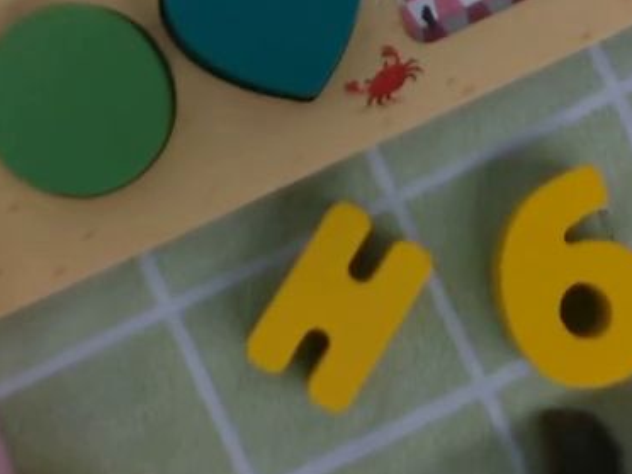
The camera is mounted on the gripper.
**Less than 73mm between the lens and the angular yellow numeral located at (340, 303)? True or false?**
false

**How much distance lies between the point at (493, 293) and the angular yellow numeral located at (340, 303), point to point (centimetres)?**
2.9cm

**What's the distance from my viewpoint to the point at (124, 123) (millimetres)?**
180mm

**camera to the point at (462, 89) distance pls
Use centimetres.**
18.7cm

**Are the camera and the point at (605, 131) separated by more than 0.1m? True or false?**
true

